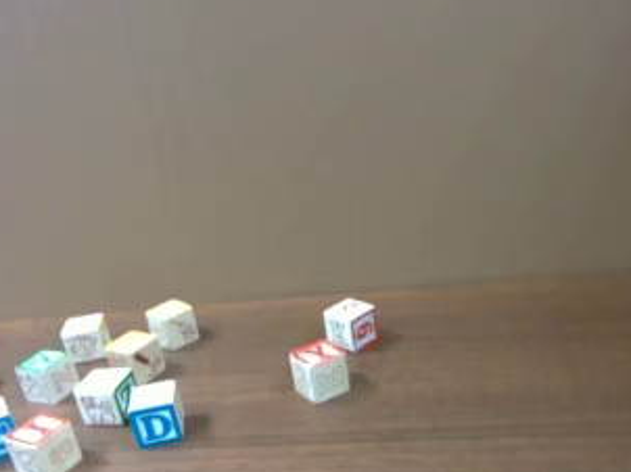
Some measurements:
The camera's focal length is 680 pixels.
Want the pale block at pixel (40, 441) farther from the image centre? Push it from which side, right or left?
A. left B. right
B.

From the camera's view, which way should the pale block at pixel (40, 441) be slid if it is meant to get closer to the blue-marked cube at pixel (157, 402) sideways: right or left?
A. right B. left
A.

